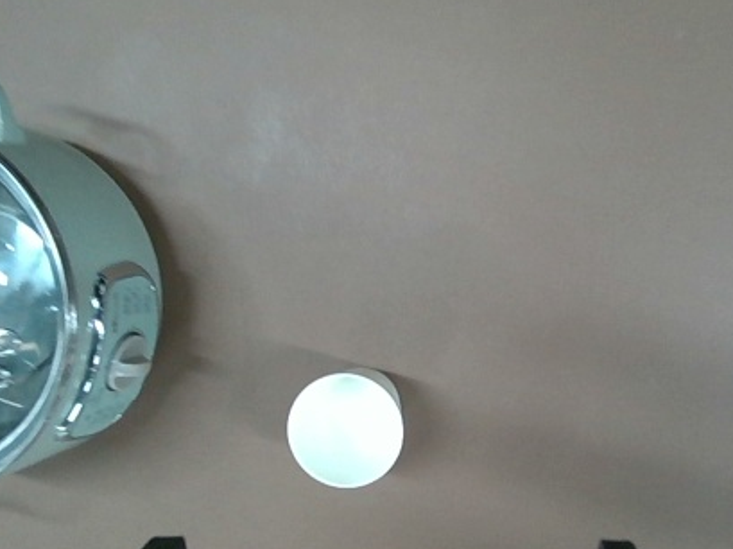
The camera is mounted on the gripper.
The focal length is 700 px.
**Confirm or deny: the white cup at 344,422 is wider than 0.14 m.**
No

